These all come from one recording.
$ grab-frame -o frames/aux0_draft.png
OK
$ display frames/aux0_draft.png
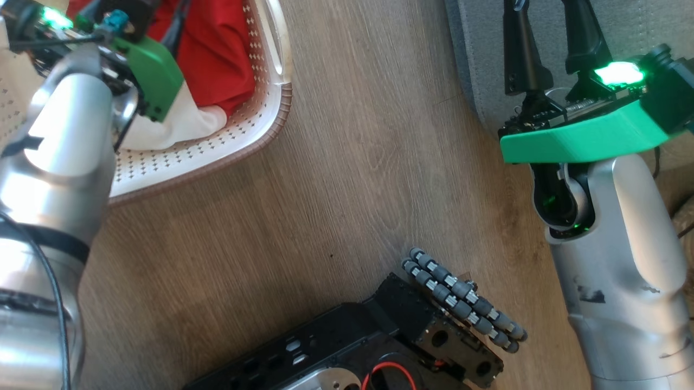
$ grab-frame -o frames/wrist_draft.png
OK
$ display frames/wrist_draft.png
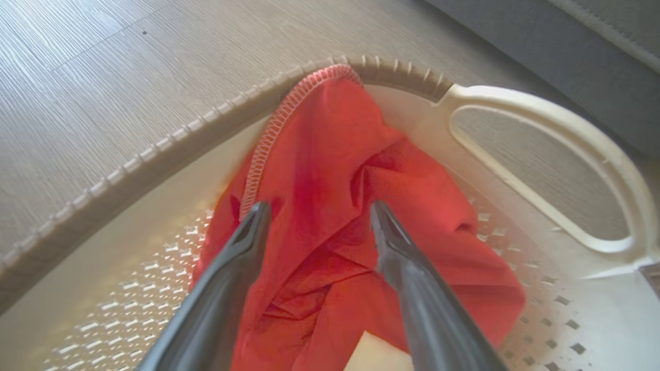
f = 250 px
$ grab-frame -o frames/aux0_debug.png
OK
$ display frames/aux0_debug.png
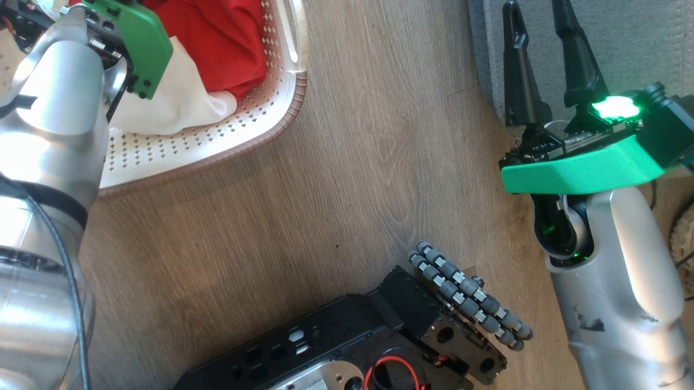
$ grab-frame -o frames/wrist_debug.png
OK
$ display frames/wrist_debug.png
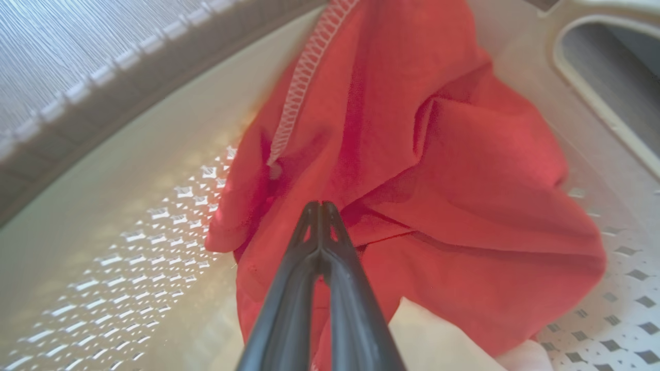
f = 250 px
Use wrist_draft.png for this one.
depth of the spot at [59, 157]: 25.7 centimetres.
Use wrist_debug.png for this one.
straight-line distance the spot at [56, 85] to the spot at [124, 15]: 9.7 centimetres.
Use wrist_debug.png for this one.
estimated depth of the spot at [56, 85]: 22.9 centimetres.
